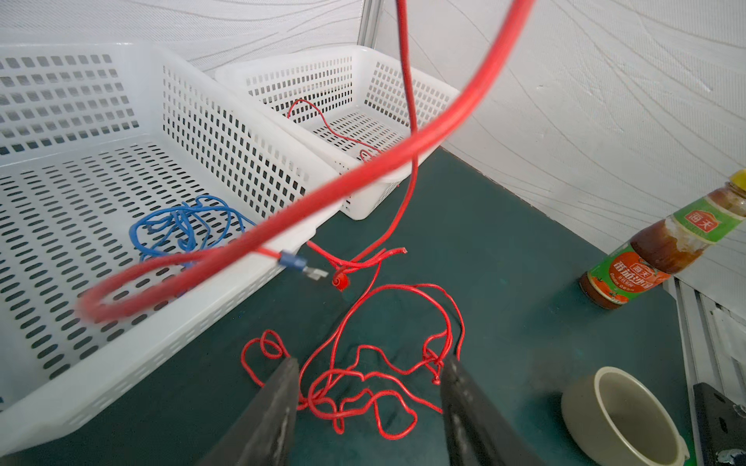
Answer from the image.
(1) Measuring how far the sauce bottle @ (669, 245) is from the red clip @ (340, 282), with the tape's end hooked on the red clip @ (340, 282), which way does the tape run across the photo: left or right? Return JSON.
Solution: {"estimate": "right"}
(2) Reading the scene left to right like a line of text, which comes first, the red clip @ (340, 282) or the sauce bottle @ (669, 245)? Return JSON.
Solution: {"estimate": "the red clip"}
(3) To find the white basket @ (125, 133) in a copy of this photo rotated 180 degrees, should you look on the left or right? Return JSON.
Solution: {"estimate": "right"}
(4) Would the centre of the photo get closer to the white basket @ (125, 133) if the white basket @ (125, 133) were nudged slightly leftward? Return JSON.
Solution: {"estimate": "no"}
